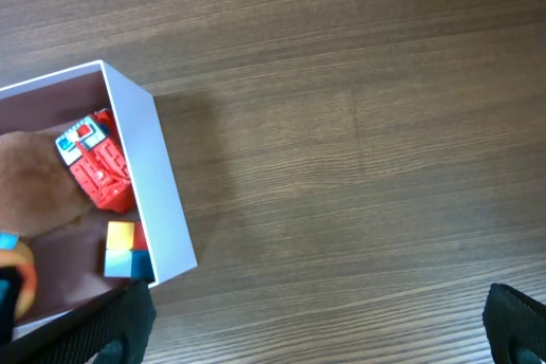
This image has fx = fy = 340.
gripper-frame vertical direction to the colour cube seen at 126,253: Down.
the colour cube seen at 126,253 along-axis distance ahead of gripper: 173 mm.
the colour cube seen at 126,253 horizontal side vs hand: Left.
